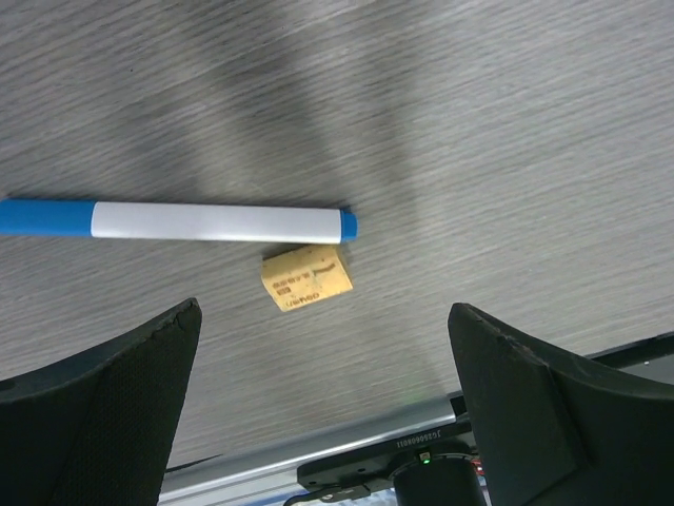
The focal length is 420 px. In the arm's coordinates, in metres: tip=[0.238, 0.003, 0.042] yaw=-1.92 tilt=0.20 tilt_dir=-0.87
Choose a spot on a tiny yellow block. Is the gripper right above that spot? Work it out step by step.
Tiny yellow block: pixel (308, 274)
Spot straight below the gripper: (324, 272)
Error right in the picture ≈ -0.007 m
Error up in the picture ≈ -0.001 m
Picture right, in the arm's axes = (cos(yaw), sin(yaw)) = (cos(-1.92), sin(-1.92)) = (-0.342, -0.940)
Picture up, in the arm's axes = (-sin(yaw), cos(yaw)) = (0.940, -0.342)
Move = error right × picture right + error up × picture up = -0.007 × (-0.342, -0.940) + (-0.001) × (0.940, -0.342) = (0.001, 0.007) m
New position = tip + move = (0.238, 0.003) + (0.001, 0.007) = (0.239, 0.010) m
Distance to move = √(0.001² + 0.007²) = 0.007 m
Lined up (within 0.02 m)? 0.007 < 0.02, so yes
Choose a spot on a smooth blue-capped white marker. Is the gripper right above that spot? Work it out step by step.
Smooth blue-capped white marker: pixel (57, 218)
Spot straight below the gripper: (324, 272)
Error right in the picture ≈ -0.090 m
Error up in the picture ≈ 0.030 m
Picture right, in the arm's axes = (cos(yaw), sin(yaw)) = (cos(-1.92), sin(-1.92)) = (-0.342, -0.940)
Picture up, in the arm's axes = (-sin(yaw), cos(yaw)) = (0.940, -0.342)
Move = error right × picture right + error up × picture up = -0.090 × (-0.342, -0.940) + 0.030 × (0.940, -0.342) = (0.059, 0.074) m
New position = tip + move = (0.238, 0.003) + (0.059, 0.074) = (0.297, 0.077) m
Distance to move = √(0.059² + 0.074²) = 0.095 m
Lined up (within 0.02 m)? 0.095 ≥ 0.02, so no
